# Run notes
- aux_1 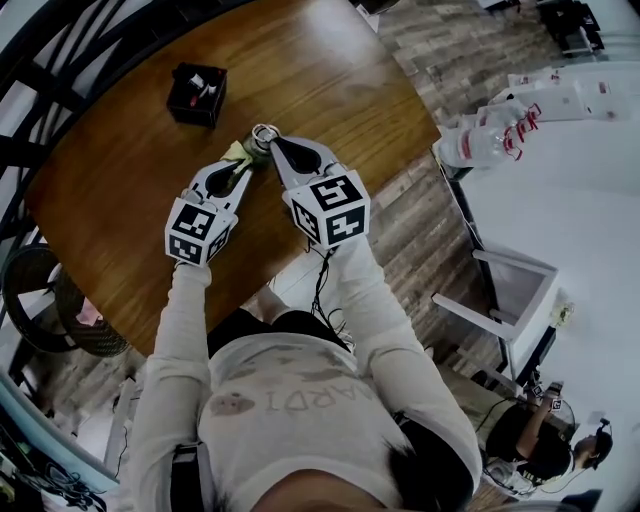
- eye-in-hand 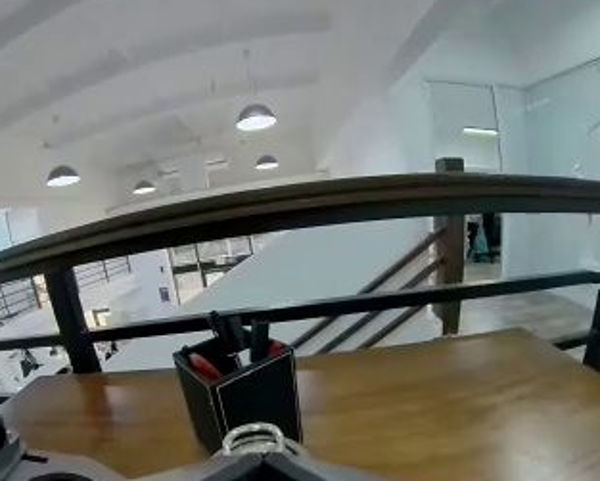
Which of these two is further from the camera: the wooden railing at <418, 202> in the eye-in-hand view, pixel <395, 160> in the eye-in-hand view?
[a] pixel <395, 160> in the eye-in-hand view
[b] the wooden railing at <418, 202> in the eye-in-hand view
[a] pixel <395, 160> in the eye-in-hand view
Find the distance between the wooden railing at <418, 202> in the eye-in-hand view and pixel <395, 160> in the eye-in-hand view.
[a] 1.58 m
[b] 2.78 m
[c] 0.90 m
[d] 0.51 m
[b] 2.78 m
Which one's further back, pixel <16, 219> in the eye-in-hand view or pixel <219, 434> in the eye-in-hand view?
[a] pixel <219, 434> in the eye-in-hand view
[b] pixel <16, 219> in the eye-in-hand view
[b] pixel <16, 219> in the eye-in-hand view
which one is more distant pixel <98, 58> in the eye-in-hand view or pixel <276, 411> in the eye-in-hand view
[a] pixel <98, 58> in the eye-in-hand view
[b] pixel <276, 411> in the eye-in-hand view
[a] pixel <98, 58> in the eye-in-hand view
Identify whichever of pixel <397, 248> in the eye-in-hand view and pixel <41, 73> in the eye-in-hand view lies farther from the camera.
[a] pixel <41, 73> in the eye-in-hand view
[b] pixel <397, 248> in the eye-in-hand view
[a] pixel <41, 73> in the eye-in-hand view
